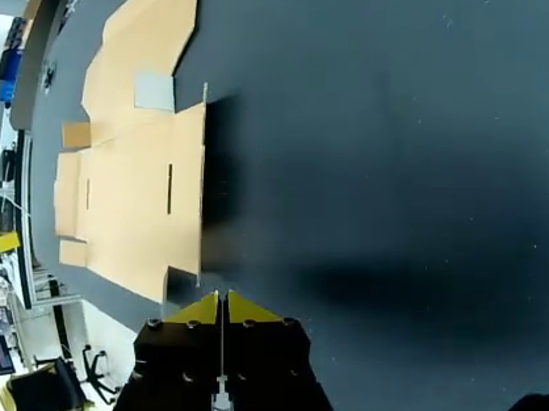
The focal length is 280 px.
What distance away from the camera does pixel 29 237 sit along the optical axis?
98.8cm

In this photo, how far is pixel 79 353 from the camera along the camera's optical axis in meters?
2.290

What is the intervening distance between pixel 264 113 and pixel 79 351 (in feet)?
11.477

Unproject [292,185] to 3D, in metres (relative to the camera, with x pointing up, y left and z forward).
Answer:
(0.012, -0.011, 0.172)

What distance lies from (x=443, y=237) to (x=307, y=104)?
11.2 centimetres

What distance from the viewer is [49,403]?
1.323m

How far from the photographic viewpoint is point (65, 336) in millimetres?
2434

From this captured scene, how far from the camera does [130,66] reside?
273 mm

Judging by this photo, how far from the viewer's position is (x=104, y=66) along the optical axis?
0.312 meters

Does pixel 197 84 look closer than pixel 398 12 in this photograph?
No

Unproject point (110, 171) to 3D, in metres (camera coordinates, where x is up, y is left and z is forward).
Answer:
(0.041, 0.196, 0.291)

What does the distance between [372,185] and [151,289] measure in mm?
222

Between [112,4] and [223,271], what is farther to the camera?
[112,4]

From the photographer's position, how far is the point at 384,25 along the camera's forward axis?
136mm

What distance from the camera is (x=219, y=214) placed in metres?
0.203

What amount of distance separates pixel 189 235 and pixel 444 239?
18.4 centimetres

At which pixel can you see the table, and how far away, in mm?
[353, 184], 153 mm

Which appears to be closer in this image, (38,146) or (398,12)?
(398,12)
